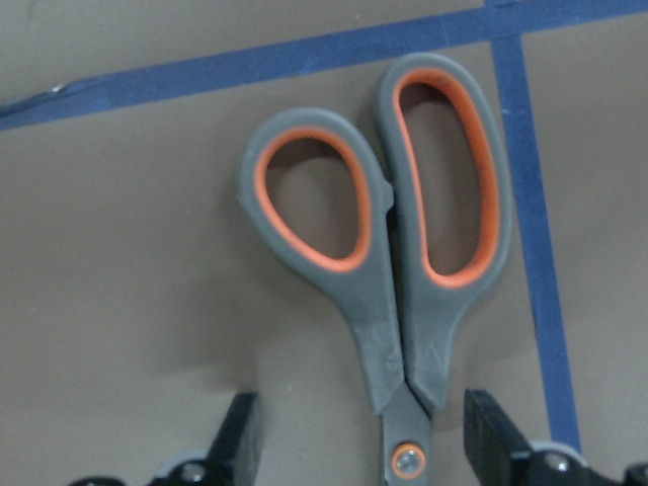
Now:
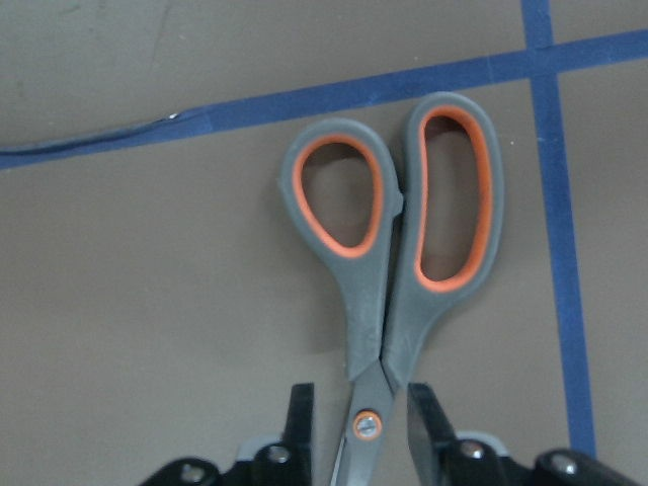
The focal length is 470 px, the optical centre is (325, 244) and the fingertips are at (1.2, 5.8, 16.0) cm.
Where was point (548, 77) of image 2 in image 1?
[510, 39]
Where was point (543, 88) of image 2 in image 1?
[505, 52]
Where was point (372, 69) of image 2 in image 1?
[305, 30]
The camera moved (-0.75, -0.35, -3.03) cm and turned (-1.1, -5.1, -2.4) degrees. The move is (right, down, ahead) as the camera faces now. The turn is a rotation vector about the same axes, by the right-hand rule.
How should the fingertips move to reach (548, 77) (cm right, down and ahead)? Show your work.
In image 1: (510, 39)
Lens distortion: small
Corrected for the turn = (510, 39) rotated by (1.1, 5.1, 2.4) degrees = (571, 29)
Parallax in y = 29 − 77 = -48 px
Pixels from centre = 29 − 244 = -215 px
Depth = (focal length × move down − pixels from centre × move ahead) ÷ parallax = (470 × (-0.35) − (-215) × (-3.03)) ÷ (-48) = (-164.5 − 651.45) ÷ (-48) = -815.95 ÷ (-48) = 17.0 cm
Right of the camera = (x − centre x) × depth ÷ focal length = (548 − 325) × 17.0 ÷ 470 = 8.1 cm
Down from the camera = (y − centre y) × depth ÷ focal length = (77 − 244) × 17.0 ÷ 470 = -6.0 cm
From the fingertips = (right, down, depth) − fingertips = (8.1, -6.0, 17.0) − (1.2, 5.8, 16.0) = (6.9, -11.8, 1.0) cm
Would the fingertips close on that exact spot? no
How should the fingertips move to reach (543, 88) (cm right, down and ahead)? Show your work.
In image 1: (505, 52)
Lens distortion: small
Corrected for the turn = (505, 52) rotated by (1.1, 5.1, 2.4) degrees = (565, 42)
Parallax in y = 42 − 88 = -46 px
Pixels from centre = 42 − 244 = -202 px
Depth = (focal length × move down − pixels from centre × move ahead) ÷ parallax = (470 × (-0.35) − (-202) × (-3.03)) ÷ (-46) = (-164.5 − 612.06) ÷ (-46) = -776.56 ÷ (-46) = 16.9 cm
Right of the camera = (x − centre x) × depth ÷ focal length = (543 − 325) × 16.9 ÷ 470 = 7.8 cm
Down from the camera = (y − centre y) × depth ÷ focal length = (88 − 244) × 16.9 ÷ 470 = -5.6 cm
From the fingertips = (right, down, depth) − fingertips = (7.8, -5.6, 16.9) − (1.2, 5.8, 16.0) = (6.6, -11.4, 0.9) cm
Would the fingertips close on that exact spot? no
